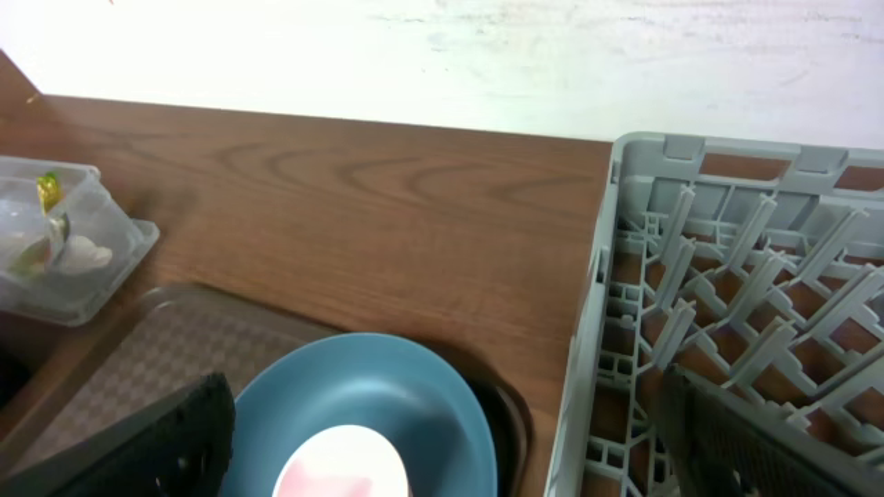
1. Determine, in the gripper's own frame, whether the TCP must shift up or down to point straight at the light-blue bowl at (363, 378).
Down
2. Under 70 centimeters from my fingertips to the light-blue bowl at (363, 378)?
Yep
